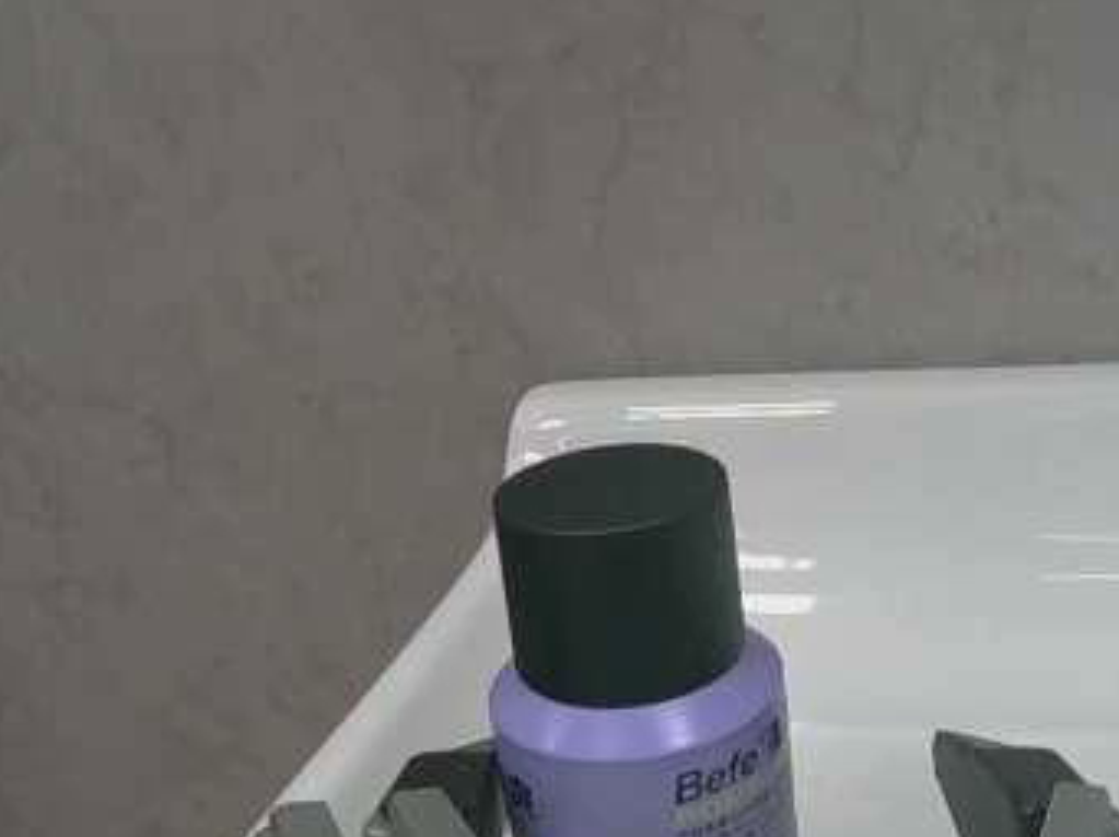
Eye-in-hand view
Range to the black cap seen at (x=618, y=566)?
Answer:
16.9 cm.
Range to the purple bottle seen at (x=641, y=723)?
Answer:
17.4 cm.
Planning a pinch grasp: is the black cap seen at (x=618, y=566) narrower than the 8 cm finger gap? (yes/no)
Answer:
Yes.
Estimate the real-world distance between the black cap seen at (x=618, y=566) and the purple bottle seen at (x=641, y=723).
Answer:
2.2 cm.
